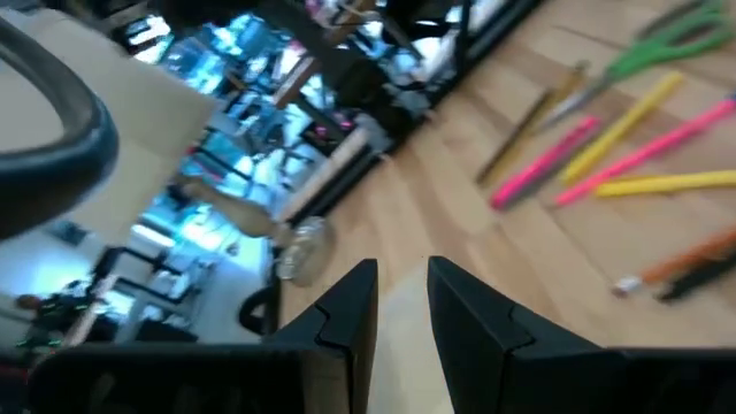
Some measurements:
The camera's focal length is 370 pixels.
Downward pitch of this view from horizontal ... 30°
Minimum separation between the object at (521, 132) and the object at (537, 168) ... 3 centimeters
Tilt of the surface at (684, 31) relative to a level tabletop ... 3°
